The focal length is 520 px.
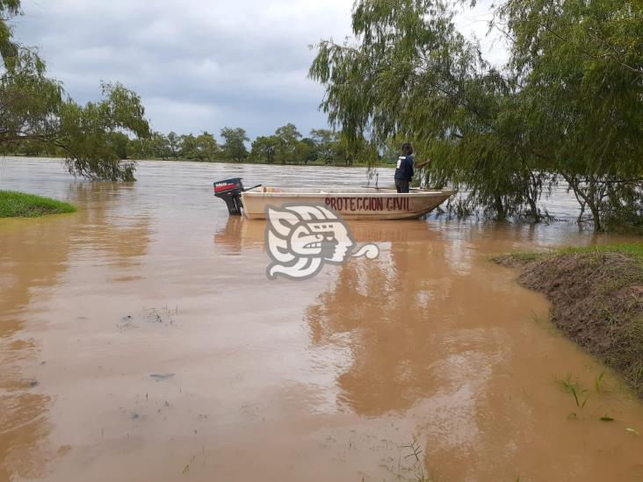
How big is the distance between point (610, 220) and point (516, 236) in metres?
3.30

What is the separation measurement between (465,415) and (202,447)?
1716 mm

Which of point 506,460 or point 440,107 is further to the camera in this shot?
point 440,107

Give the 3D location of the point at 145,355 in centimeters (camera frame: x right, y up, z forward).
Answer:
(-143, -93, 422)

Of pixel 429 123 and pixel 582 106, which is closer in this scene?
pixel 582 106

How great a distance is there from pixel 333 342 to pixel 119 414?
201 cm

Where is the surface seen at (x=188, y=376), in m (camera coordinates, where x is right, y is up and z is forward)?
(-0.99, -1.01, 3.88)

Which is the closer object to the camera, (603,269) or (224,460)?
(224,460)

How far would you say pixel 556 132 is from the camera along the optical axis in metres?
12.7

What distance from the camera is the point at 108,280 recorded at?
664 cm

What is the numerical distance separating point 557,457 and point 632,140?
1102cm

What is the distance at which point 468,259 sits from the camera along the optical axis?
30.2ft

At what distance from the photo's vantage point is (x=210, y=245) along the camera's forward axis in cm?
982

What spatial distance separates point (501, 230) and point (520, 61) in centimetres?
441

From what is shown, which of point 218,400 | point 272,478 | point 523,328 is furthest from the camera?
point 523,328

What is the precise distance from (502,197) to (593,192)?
2915mm

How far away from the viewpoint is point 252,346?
4.52 m

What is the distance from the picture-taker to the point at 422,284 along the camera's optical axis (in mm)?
7062

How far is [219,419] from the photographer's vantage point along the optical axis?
3293 mm

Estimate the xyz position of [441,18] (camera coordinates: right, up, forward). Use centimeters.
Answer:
(359, 666, 1556)

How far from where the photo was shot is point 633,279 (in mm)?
5184

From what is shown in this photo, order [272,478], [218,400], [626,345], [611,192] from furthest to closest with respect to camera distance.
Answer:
[611,192] > [626,345] > [218,400] > [272,478]

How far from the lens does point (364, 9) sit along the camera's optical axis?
16.6 m
